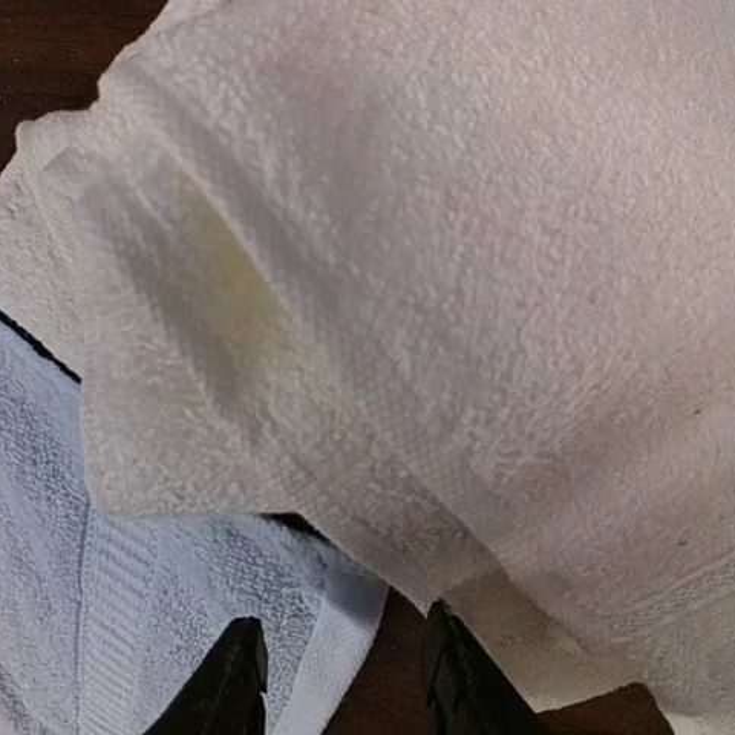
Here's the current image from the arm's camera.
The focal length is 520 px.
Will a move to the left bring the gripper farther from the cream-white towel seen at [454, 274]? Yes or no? Yes.
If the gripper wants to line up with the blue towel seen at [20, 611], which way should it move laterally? Left.
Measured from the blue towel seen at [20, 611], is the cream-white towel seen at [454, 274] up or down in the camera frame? Up.
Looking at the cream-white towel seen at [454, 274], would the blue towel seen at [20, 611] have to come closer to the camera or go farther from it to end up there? Closer.
